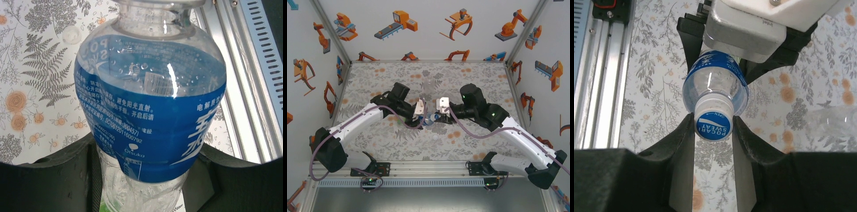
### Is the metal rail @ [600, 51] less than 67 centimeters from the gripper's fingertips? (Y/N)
Y.

